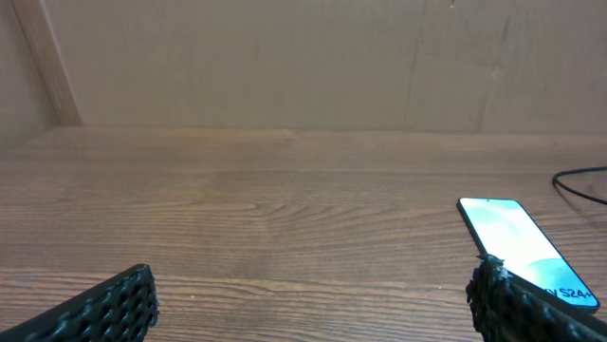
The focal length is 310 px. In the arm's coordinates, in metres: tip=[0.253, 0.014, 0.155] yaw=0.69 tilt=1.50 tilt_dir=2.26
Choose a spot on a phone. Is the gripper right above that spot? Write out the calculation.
Phone: pixel (508, 237)
Where the gripper would land: below the image
Offset right in the image: about 0.229 m
Offset up in the image: about 0.192 m
Image right, in the arm's axes = (cos(yaw), sin(yaw)) = (cos(0.69), sin(0.69)) = (0.771, 0.637)
Image up, in the arm's axes = (-sin(yaw), cos(yaw)) = (-0.637, 0.771)
Move = offset right * image right + offset up * image up = 0.229 * (0.771, 0.637) + 0.192 * (-0.637, 0.771) = (0.054, 0.294) m
Target = tip + move = (0.253, 0.014) + (0.054, 0.294) = (0.307, 0.308) m
Distance to move = sqrt(0.054^2 + 0.294^2) = 0.299 m
Lined up (within 0.02 m)? 0.299 >= 0.02, so no
